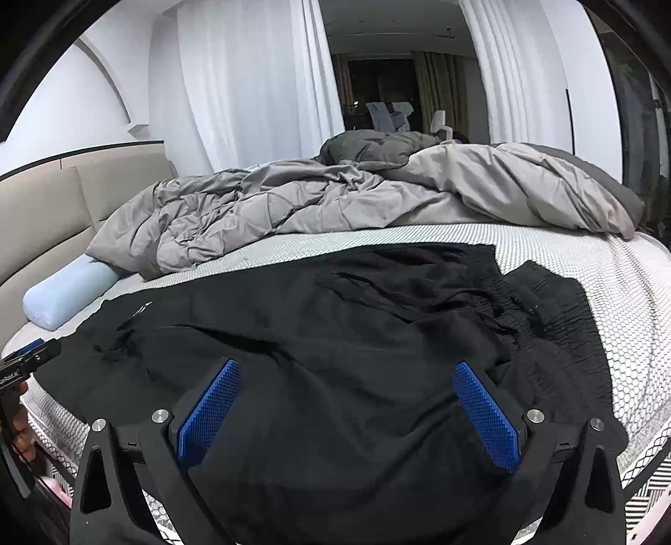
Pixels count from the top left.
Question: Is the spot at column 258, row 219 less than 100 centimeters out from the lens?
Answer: Yes.

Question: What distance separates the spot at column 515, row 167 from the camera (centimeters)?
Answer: Around 45.4 centimeters.

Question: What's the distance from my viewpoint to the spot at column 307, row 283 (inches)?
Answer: Around 15.2 inches.

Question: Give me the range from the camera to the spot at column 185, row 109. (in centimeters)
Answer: Around 158.6 centimeters.

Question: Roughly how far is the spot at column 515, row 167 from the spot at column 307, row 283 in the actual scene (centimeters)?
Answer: Around 53.4 centimeters.

